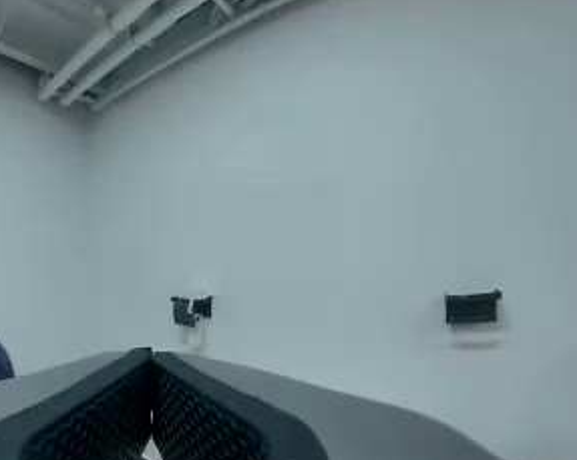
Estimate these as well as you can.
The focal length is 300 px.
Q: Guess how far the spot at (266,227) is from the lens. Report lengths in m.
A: 1.316 m
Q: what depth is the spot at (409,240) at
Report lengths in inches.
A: 44.2 in
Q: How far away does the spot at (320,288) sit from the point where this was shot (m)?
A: 1.213 m
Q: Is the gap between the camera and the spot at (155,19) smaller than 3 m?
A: yes
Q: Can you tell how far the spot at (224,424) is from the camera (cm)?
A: 7.6 cm
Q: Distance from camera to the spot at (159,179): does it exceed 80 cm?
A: yes
